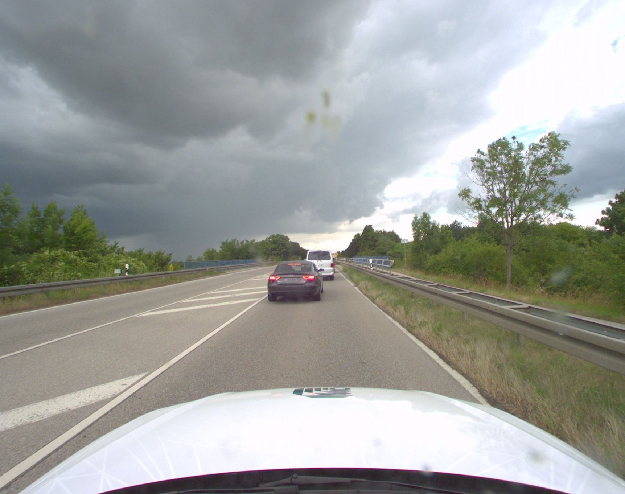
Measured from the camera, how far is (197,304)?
1183cm

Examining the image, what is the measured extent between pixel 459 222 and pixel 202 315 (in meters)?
78.9

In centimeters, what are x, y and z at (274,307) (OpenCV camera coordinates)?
(-118, 188, 1094)

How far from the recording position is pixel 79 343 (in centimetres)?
647

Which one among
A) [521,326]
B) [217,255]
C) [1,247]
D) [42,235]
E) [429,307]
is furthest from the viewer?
[217,255]

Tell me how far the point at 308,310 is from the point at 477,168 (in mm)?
9886

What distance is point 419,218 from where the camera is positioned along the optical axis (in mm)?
28887

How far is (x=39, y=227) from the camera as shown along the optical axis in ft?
70.0

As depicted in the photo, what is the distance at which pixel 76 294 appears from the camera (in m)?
14.0

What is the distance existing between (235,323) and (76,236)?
18814 mm

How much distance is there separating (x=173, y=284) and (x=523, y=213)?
18.4m

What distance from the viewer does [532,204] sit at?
14.8 meters

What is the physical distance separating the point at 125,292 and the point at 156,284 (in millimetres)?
3672

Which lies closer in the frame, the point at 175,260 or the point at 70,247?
the point at 70,247

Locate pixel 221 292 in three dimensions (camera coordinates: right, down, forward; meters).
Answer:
(-4.01, 2.01, 15.72)

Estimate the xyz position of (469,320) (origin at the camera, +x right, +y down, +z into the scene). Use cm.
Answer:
(313, 146, 693)

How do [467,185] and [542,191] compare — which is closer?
[542,191]

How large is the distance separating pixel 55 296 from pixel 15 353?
867cm

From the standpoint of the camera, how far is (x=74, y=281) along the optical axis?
1678cm

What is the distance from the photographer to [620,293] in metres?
8.26

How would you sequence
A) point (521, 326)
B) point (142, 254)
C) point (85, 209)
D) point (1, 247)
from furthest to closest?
point (142, 254), point (85, 209), point (1, 247), point (521, 326)

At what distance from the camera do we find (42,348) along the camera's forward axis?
6.14 metres

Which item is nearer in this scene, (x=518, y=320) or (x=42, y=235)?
(x=518, y=320)
